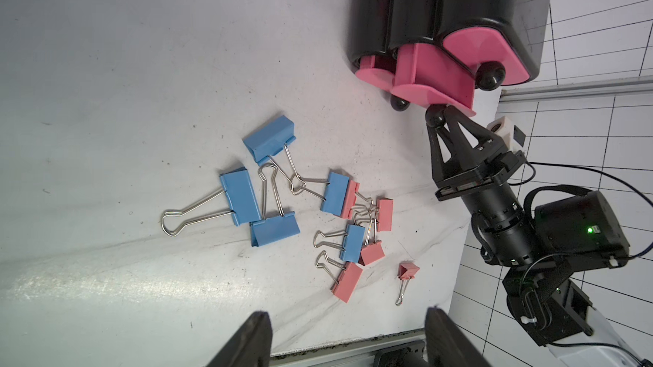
Input: How far should I advance the hand so its fingertips are level with the bottom drawer at pixel (374, 75) (mm)? Digits only.
Output: 285
Input: Gripper vs the bottom drawer at pixel (374, 75) in the camera picture: move up or move down to point straight at it?
Output: up
Input: How far apart sideways are the gripper tips and the bottom drawer at pixel (374, 75), and in what direction (mm)? Digits only. Positive means left.
Output: -46
